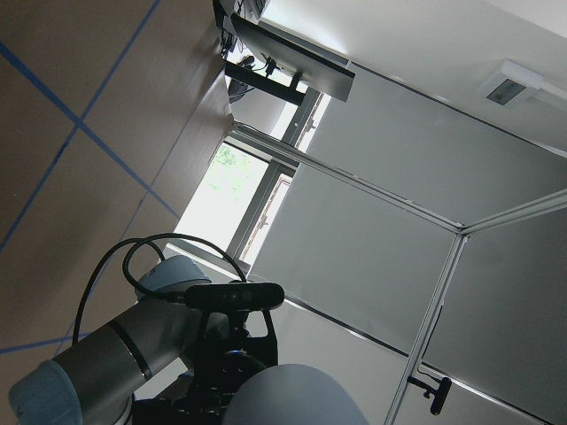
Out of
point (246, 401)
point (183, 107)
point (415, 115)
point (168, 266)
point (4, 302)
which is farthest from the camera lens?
point (415, 115)

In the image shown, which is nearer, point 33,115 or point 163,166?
point 33,115

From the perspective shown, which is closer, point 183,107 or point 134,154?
point 134,154

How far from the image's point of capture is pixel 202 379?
1.100 feet

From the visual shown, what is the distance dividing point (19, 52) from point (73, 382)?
0.369 meters

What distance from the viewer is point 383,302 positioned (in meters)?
2.706

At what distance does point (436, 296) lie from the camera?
4.548ft

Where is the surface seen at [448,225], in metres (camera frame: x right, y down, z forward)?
(0.580, 0.039, 1.443)

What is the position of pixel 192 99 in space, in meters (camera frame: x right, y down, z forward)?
(-0.227, -0.287, 1.027)

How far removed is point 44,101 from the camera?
546 millimetres

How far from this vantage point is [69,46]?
54.2 centimetres

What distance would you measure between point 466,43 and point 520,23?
32.0 centimetres

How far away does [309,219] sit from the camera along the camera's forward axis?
278.1cm

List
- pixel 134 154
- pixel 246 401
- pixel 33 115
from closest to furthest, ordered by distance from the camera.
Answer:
pixel 246 401 → pixel 33 115 → pixel 134 154

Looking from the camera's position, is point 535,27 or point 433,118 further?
point 433,118

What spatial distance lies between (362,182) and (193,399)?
4.014 ft

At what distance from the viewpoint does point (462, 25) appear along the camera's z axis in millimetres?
2233

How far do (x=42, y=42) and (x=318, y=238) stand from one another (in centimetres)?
235.9

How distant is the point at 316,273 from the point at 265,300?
7.852 ft

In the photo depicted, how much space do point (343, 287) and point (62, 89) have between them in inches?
92.67

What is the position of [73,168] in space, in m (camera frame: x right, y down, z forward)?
(-0.347, -0.076, 0.680)

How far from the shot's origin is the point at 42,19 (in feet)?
1.573

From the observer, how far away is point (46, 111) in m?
0.555
